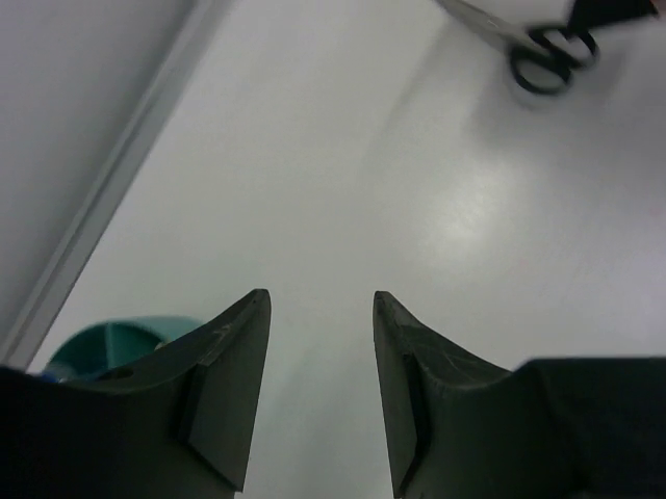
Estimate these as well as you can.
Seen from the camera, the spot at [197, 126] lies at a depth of 16 inches.
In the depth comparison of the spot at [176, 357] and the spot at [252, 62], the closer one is the spot at [176, 357].
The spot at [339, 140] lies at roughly 15 inches from the camera.
